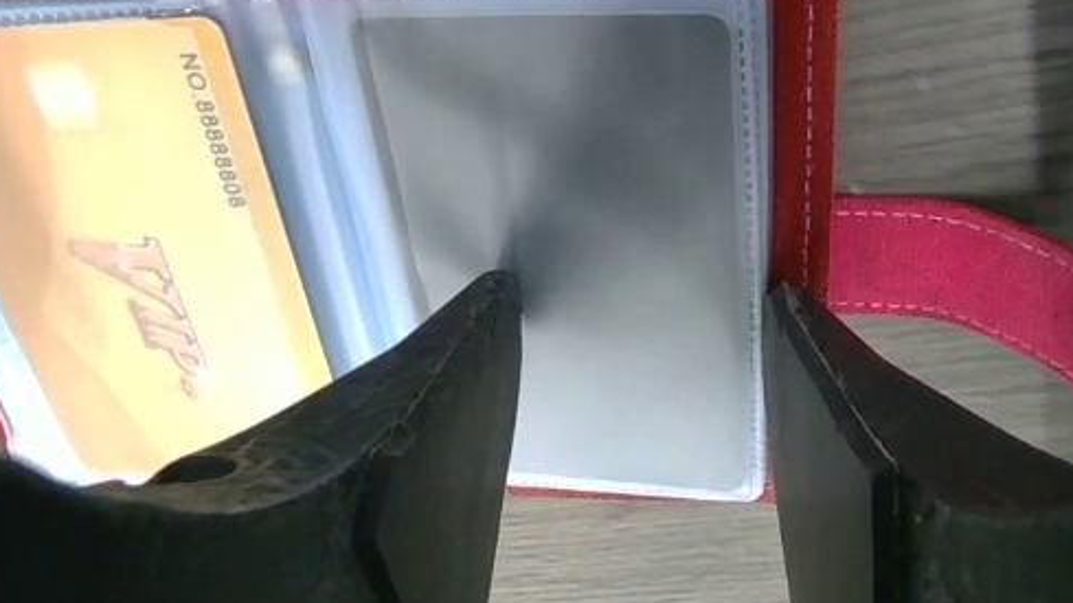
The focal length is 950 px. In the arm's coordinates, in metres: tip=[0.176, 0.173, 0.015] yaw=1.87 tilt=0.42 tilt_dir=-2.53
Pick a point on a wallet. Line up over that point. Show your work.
Wallet: at (205, 152)
Spot straight below the gripper: (640, 305)
Error right in the picture ≈ -0.066 m
Error up in the picture ≈ 0.023 m
Picture right, in the arm's axes = (cos(yaw), sin(yaw)) = (cos(1.87), sin(1.87)) = (-0.295, 0.956)
Picture up, in the arm's axes = (-sin(yaw), cos(yaw)) = (-0.956, -0.295)
Move = error right × picture right + error up × picture up = -0.066 × (-0.295, 0.956) + 0.023 × (-0.956, -0.295) = (-0.003, -0.070) m
New position = tip + move = (0.176, 0.173) + (-0.003, -0.070) = (0.173, 0.103) m
Distance to move = √((-0.003)² + (-0.070)²) = 0.070 m
Lined up before moving (within 0.02 m)? 0.070 ≥ 0.02, so no
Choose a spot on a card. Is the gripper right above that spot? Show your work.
Card: at (82, 128)
Spot straight below the gripper: (640, 305)
Error right in the picture ≈ -0.085 m
Error up in the picture ≈ 0.026 m
Picture right, in the arm's axes = (cos(yaw), sin(yaw)) = (cos(1.87), sin(1.87)) = (-0.295, 0.956)
Picture up, in the arm's axes = (-sin(yaw), cos(yaw)) = (-0.956, -0.295)
Move = error right × picture right + error up × picture up = -0.085 × (-0.295, 0.956) + 0.026 × (-0.956, -0.295) = (0.000, -0.089) m
New position = tip + move = (0.176, 0.173) + (0.000, -0.089) = (0.176, 0.084) m
Distance to move = √(0.000² + (-0.089)²) = 0.089 m
Lined up (within 0.02 m)? 0.089 ≥ 0.02, so no
